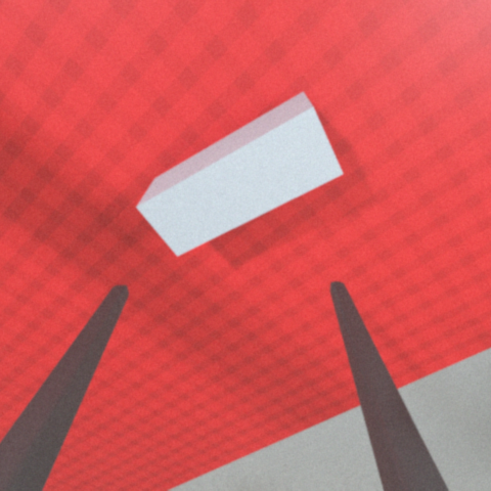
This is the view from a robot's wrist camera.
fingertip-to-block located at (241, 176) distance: 12.0 centimetres.
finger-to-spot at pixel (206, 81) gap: 17.7 centimetres.
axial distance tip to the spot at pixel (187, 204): 12.0 centimetres.
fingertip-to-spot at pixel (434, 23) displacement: 12.2 centimetres to the right, 7.8 centimetres up and 16.7 centimetres forward.
